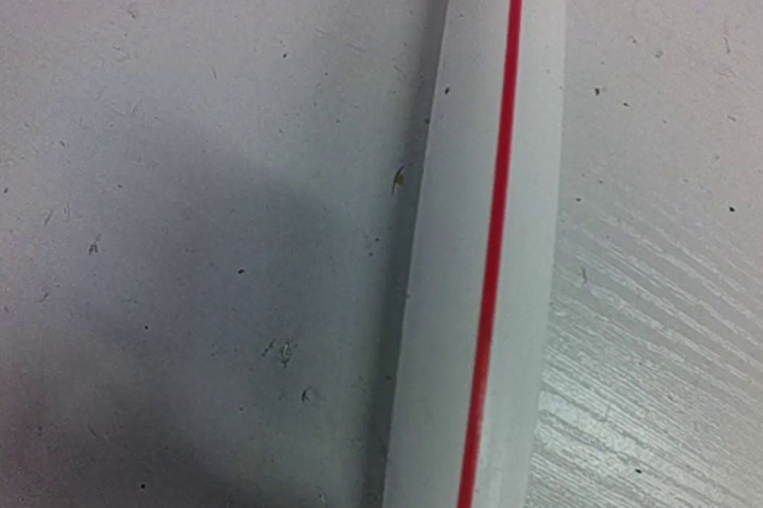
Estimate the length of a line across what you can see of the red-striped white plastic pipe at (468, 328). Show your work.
Actual size ≈ 2.7 cm
Endpoints: (405, 321), (544, 337)
Size in the image = √((544 − 405)² + (337 − 321)²) = 140 px
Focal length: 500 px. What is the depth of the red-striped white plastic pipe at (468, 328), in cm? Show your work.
Depth = focal length × actual size ÷ size in the image = 500 × 2.7 ÷ 140 = 9.6 cm
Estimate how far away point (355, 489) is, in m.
0.10
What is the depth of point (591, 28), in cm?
10.5
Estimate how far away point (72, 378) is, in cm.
9.3
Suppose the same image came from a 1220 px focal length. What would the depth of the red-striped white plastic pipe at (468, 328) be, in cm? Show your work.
Depth = focal length × actual size ÷ size in the image = 1220 × 2.7 ÷ 140 = 23.5 cm
